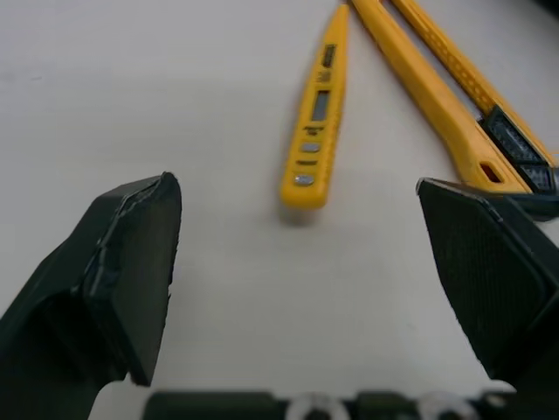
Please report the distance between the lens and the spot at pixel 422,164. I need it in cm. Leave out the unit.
15.3

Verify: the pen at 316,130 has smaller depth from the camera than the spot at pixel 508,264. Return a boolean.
false

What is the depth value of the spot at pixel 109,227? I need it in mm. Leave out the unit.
62

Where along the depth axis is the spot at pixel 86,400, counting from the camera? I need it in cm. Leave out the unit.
6.1

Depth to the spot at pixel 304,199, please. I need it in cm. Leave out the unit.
13.0

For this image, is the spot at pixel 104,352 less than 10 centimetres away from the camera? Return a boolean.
true

